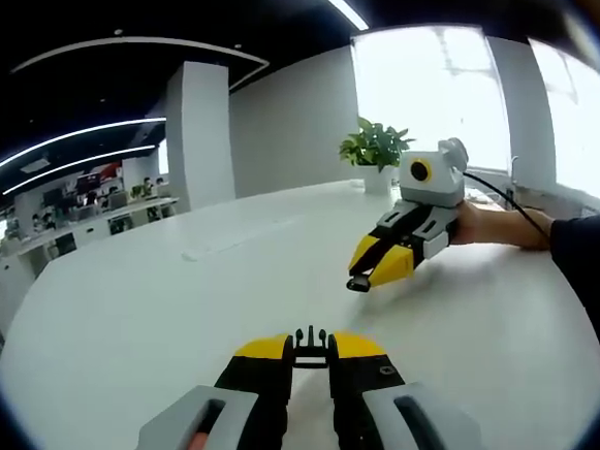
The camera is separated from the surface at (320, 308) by 20 centimeters.
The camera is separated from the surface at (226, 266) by 32 centimeters.
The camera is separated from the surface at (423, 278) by 23 centimeters.
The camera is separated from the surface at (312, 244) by 38 centimeters.
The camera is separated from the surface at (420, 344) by 13 centimeters.
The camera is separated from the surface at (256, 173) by 343 centimeters.
